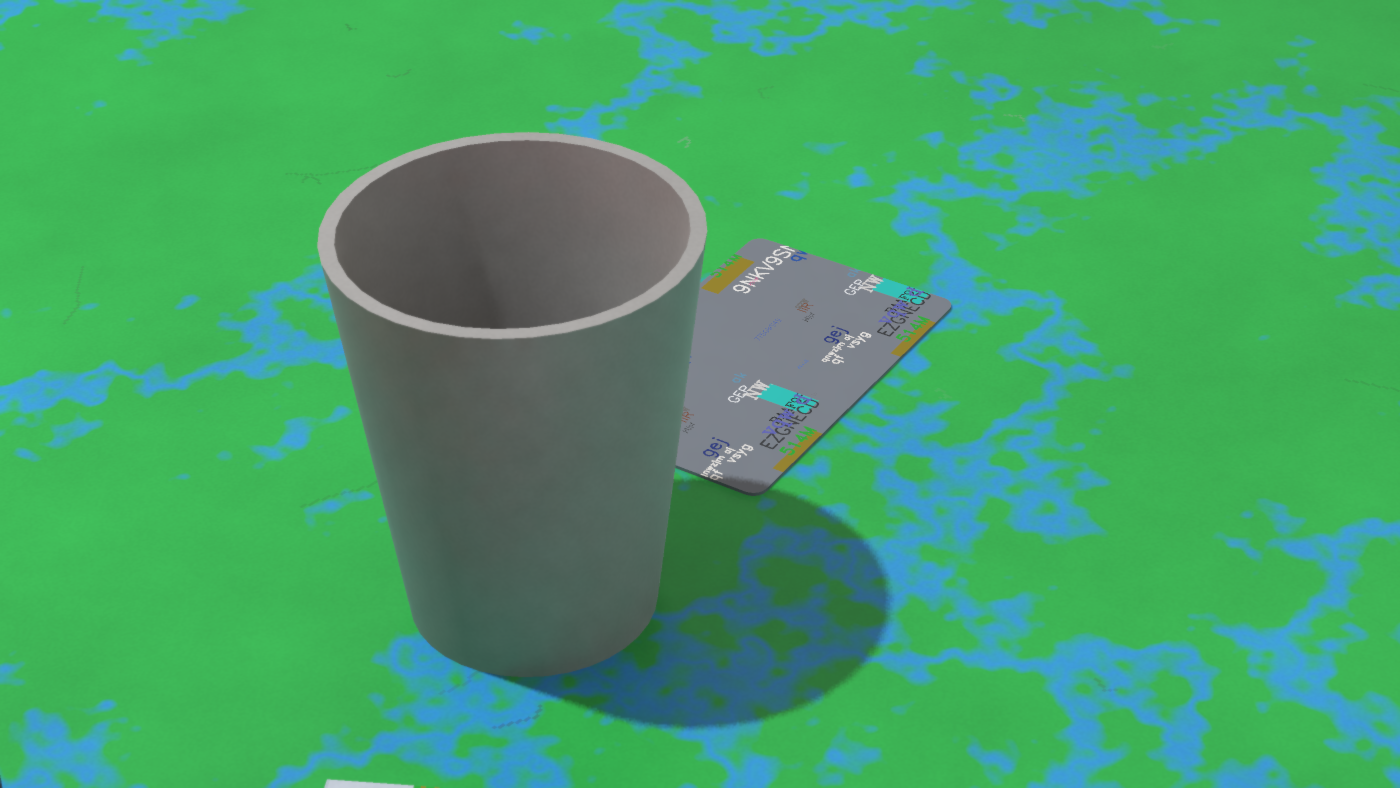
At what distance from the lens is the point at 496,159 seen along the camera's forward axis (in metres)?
0.52

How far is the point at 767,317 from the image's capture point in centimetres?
61.9

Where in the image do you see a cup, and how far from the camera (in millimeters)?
(521, 417), 476 millimeters

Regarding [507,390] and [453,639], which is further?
[453,639]

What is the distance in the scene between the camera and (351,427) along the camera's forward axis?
0.59 metres

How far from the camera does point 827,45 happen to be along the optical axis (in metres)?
0.73

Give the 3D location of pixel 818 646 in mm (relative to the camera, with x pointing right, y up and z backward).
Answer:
(23, -49, -527)

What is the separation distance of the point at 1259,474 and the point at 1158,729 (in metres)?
0.08

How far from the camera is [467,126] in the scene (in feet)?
2.27

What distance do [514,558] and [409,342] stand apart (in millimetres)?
52

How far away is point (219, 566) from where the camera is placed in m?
0.55

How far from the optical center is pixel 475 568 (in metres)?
0.50

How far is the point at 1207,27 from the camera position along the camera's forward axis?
733mm

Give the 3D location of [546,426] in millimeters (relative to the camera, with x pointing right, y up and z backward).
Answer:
(-27, -6, -478)

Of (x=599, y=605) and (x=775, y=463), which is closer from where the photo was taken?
(x=599, y=605)

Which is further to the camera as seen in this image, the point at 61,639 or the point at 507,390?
the point at 61,639

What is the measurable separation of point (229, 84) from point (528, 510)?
0.855ft

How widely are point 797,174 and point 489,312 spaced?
15.8 cm
